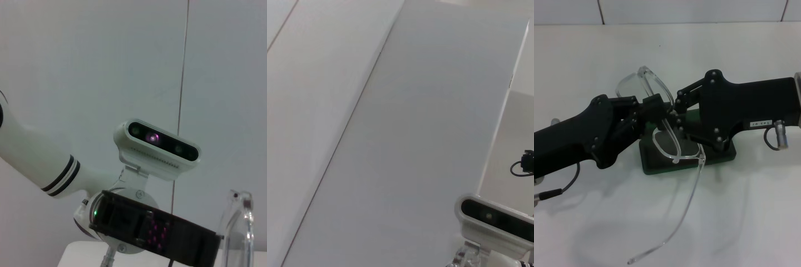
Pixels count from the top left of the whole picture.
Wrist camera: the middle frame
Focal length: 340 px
> How far back from the lens is pixel x=404, y=143? Measure in centimeters.
About 90.1 cm.
> Tell me if pixel x=401, y=59 is nearer to the camera than 50 cm.
No.
> Distance, pixel x=305, y=43 to pixel x=387, y=11? Measure in centimeters.
About 37.4 cm.
> Compare pixel x=387, y=11 with pixel x=296, y=39: which one is closer to the camera?
Pixel x=296, y=39.
> Depth of pixel x=446, y=179 from the viewer? Measure in centimeters.
About 85.6 cm.
> What distance separates pixel x=313, y=201 from the camera? Measure in centimeters.
About 87.6 cm.
